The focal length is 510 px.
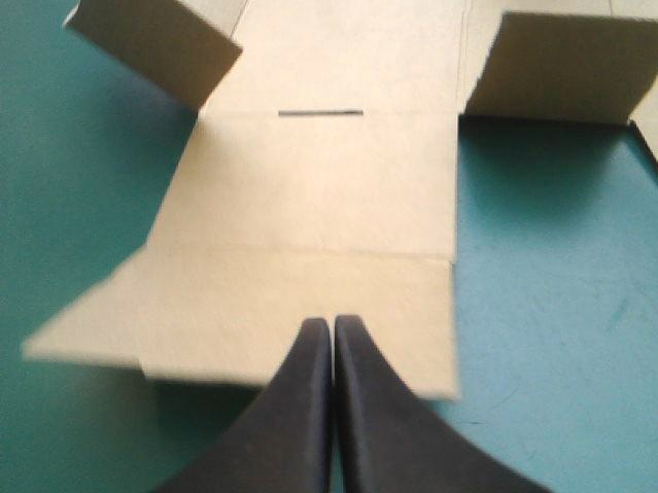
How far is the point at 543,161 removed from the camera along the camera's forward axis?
30.2 cm

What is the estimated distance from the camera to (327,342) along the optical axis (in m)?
0.103

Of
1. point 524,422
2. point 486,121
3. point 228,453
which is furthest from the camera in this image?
point 486,121

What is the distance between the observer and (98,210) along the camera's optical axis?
0.320m

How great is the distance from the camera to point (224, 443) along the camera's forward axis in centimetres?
7.1

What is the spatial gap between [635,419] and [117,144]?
33.5cm

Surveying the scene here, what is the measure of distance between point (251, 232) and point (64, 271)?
0.111m

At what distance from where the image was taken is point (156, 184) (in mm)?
325

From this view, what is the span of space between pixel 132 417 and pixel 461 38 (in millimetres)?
320

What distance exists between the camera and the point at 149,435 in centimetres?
24.7

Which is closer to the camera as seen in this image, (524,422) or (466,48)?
(524,422)

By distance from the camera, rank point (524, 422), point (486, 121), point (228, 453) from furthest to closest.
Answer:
point (486, 121) > point (524, 422) > point (228, 453)

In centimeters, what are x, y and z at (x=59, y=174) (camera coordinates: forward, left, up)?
(33.8, 17.9, 4.8)

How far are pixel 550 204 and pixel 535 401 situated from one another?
0.363ft

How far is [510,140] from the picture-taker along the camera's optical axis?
1.024ft

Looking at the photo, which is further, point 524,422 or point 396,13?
point 396,13

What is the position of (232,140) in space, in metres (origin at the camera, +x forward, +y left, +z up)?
(0.338, 0.065, 0.071)

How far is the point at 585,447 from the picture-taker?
0.226 m

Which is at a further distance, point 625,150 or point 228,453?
point 625,150

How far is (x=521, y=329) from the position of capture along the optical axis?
25.3cm

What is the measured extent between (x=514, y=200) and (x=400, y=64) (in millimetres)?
134

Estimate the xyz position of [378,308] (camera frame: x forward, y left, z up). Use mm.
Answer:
(259, -25, -31)

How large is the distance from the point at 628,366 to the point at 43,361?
0.288 metres
